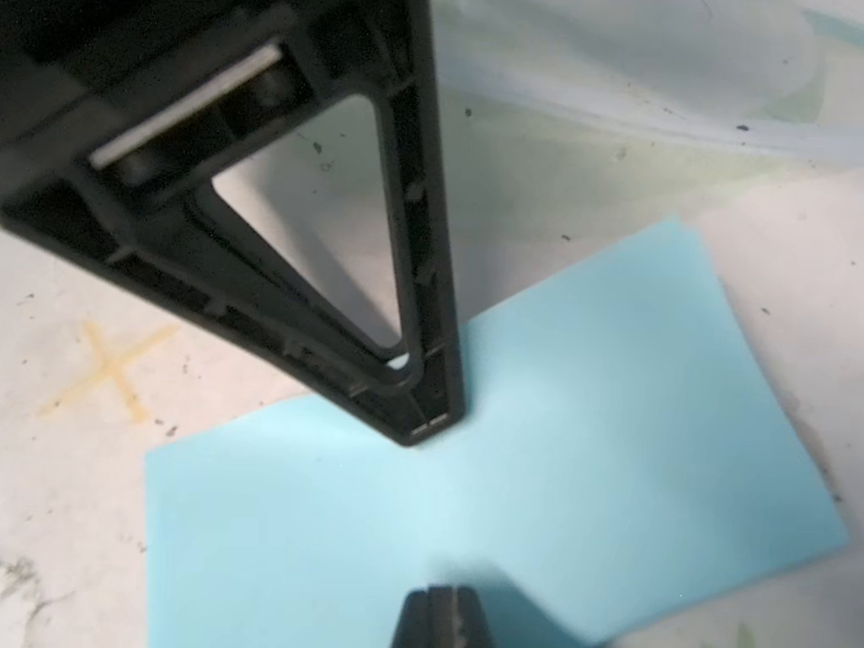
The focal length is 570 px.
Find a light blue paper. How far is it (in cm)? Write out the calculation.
Pixel: (618, 488)
Opposite edges: (149, 636), (764, 379)
Size in the image = sqrt((764 - 149)**2 + (636 - 379)**2) = 667 px
True size ~ 12.8 cm
Depth = focal length * true size / size in the image = 570 * 12.8 / 667 = 10.9 cm
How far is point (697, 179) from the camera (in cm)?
16.1
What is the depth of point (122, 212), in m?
0.073
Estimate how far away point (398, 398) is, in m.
0.110
